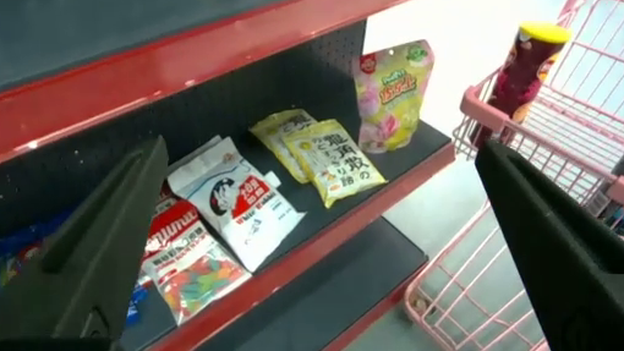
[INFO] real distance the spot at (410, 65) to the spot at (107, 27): 524 mm.
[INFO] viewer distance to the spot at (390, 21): 2333 mm.
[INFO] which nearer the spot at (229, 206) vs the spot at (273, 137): The spot at (229, 206).
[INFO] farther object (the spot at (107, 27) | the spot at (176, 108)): The spot at (176, 108).
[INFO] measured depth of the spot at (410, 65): 694 mm.
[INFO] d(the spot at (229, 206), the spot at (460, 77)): 1698 mm.
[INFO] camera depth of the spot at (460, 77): 1980 mm.
